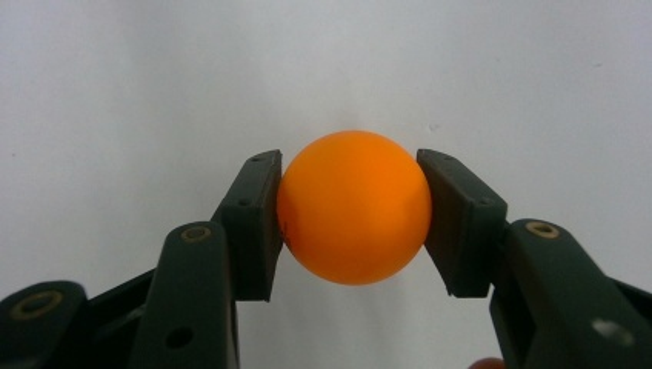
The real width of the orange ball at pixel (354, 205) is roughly 3.9 cm.
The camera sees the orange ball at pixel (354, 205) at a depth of 7.7 cm.
